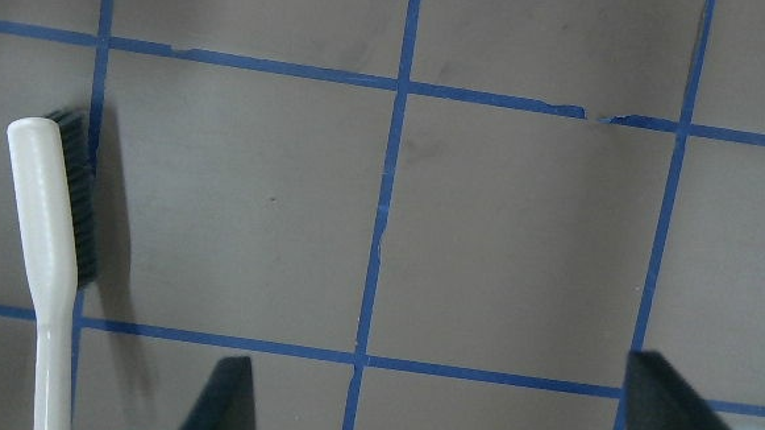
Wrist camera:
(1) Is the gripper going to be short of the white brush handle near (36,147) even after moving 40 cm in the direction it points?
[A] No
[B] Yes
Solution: A
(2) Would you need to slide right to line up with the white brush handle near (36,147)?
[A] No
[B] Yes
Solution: A
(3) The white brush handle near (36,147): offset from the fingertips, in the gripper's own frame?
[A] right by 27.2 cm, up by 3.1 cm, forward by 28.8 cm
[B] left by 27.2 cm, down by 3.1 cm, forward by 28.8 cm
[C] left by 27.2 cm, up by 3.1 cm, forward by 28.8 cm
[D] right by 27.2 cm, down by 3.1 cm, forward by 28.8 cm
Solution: C
